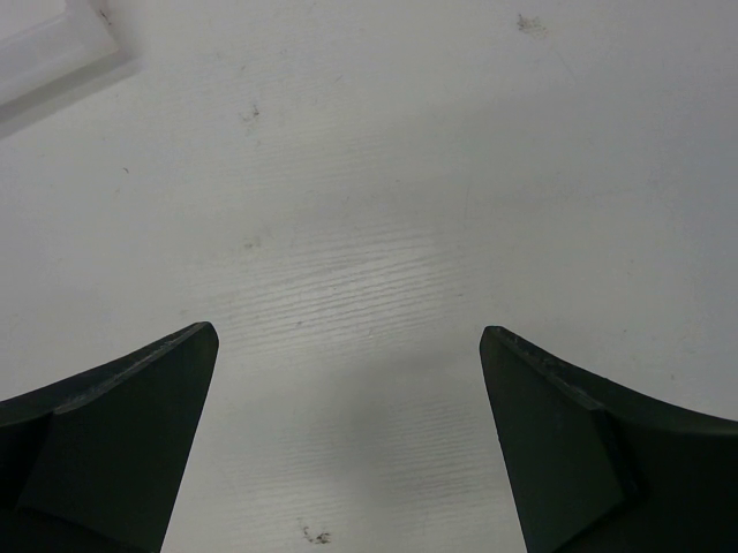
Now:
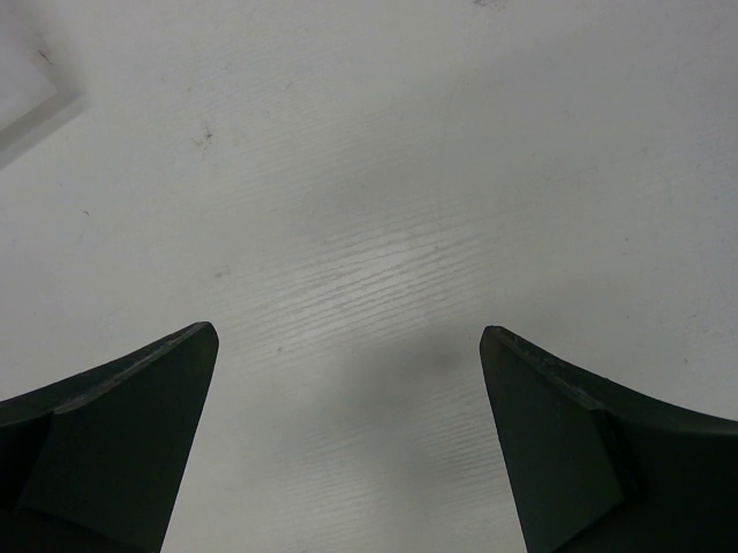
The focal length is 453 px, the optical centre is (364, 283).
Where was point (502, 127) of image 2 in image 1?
[531, 144]
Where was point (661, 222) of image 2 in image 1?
[663, 250]
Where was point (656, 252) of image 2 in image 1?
[656, 276]
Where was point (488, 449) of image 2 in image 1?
[485, 439]
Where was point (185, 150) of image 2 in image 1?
[231, 124]
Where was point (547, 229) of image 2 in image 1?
[561, 243]
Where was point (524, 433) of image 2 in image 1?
on the gripper
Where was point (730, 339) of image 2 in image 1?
[713, 362]
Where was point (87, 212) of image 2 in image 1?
[126, 169]
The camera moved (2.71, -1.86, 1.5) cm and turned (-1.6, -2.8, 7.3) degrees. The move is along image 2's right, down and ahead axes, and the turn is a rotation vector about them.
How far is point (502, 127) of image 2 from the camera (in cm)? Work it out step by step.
In image 1: (531, 144)
Lens distortion: small
Without the rotation = (531, 144) rotated by (1.6, 2.8, -7.3) degrees = (538, 105)
Disparity in x = 538 - 502 = 36 px
Pixels from centre = 538 - 364 = 174 px
Depth = (focal length × move right - pixels from centre × move ahead) / disparity = (453 × 2.71 - 174 × 1.5) / 36 = (1227.63 - 261) / 36 = 966.63 / 36 = 26.9 cm
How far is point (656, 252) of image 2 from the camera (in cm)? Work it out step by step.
In image 1: (656, 276)
Lens distortion: small
Without the rotation = (656, 276) rotated by (1.6, 2.8, -7.3) degrees = (685, 223)
Disparity in x = 685 - 656 = 29 px
Pixels from centre = 685 - 364 = 321 px
Depth = (focal length × move right - pixels from centre × move ahead) / disparity = (453 × 2.71 - 321 × 1.5) / 29 = (1227.63 - 481.5) / 29 = 746.13 / 29 = 25.7 cm
